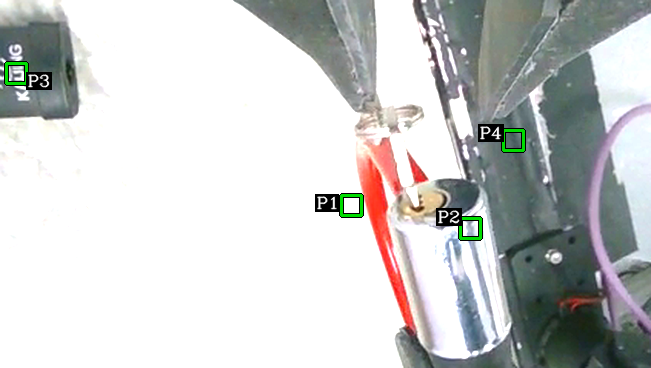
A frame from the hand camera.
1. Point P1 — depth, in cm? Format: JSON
{"value_cm": 49.4}
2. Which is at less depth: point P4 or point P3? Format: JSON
{"value": "point P3"}
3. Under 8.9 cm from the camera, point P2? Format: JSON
{"value": false}
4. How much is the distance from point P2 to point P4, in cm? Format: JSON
{"value_cm": 36.7}
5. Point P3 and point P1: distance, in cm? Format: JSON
{"value_cm": 22.9}
